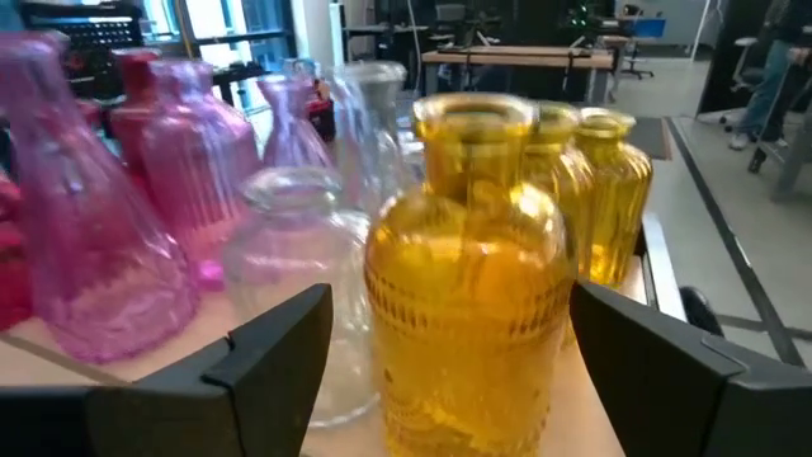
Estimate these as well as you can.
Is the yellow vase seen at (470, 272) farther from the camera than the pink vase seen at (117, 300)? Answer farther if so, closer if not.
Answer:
closer
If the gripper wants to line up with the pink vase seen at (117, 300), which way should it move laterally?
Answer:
left
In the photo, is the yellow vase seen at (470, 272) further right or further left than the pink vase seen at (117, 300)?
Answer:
right
